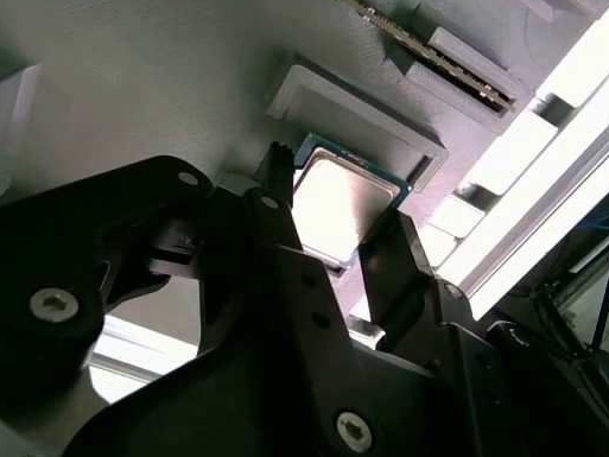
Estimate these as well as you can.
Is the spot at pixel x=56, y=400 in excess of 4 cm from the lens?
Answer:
Yep.
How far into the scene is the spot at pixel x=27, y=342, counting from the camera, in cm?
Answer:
6.1 cm.
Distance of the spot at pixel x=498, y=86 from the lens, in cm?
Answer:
12.8 cm.
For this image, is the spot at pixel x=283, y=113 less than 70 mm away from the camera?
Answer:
Nope.
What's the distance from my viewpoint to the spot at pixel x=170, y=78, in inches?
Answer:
5.8 in.
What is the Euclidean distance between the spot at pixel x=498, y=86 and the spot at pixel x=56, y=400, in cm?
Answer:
12.5 cm.
